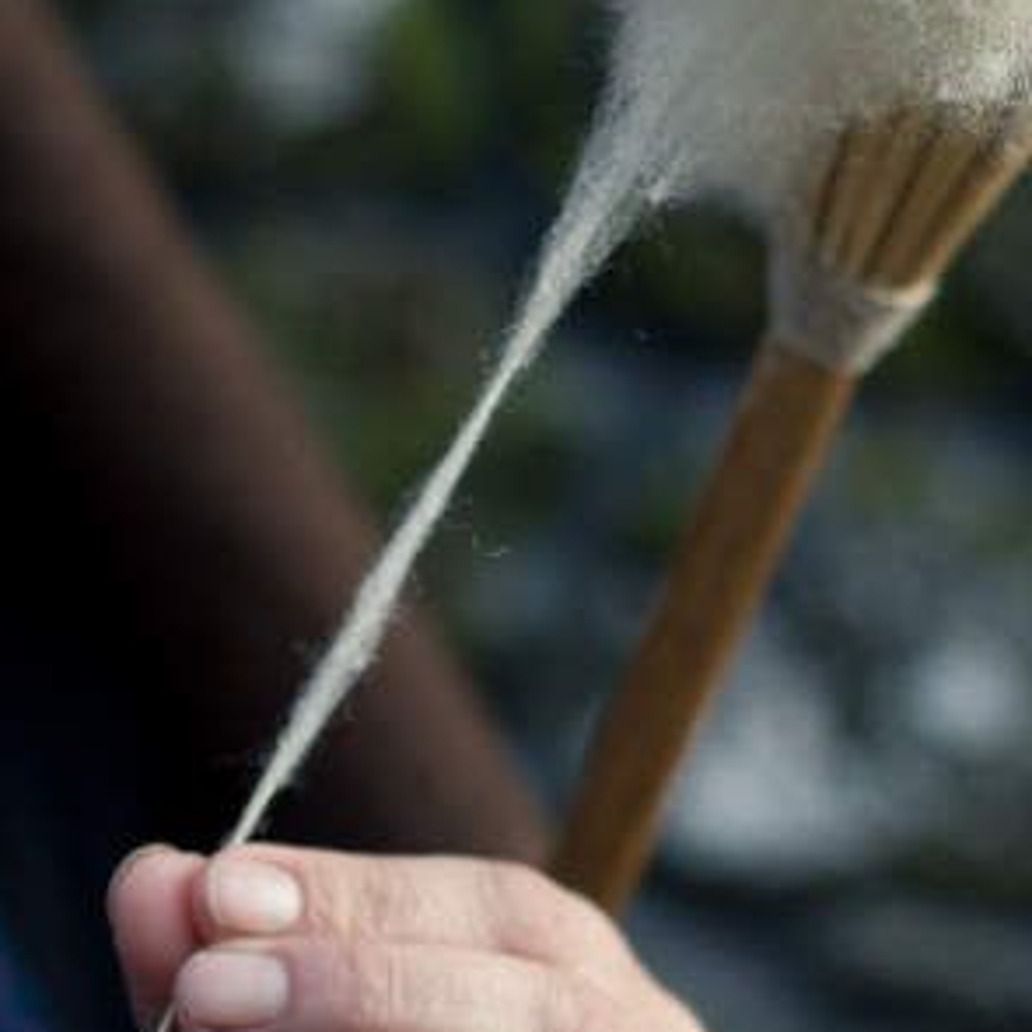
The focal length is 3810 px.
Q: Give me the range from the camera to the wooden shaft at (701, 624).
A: About 67.8 cm
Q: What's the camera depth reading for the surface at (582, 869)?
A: About 72.3 cm
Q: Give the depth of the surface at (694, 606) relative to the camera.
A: About 67.7 cm
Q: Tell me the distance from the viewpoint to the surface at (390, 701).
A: About 101.4 cm
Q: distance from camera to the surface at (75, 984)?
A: About 96.7 cm
